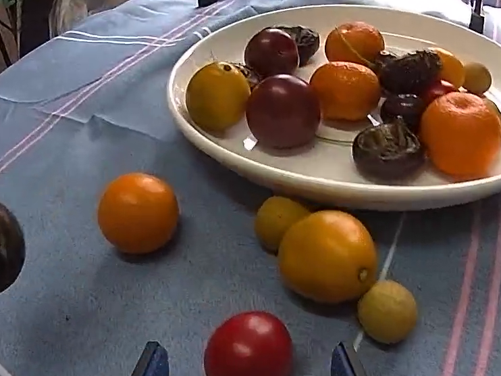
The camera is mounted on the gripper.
In photo terms, if a rope tied to the small yellow fruit @ (389,306) is pulled leftwards, does the small yellow fruit @ (389,306) move away from the centre or toward the centre?
[a] away from the centre
[b] toward the centre
-> b
If a curtain were drawn across the photo starting from the left edge, would the small yellow fruit @ (389,306) be hidden before the centre is?
[a] no
[b] yes
-> a
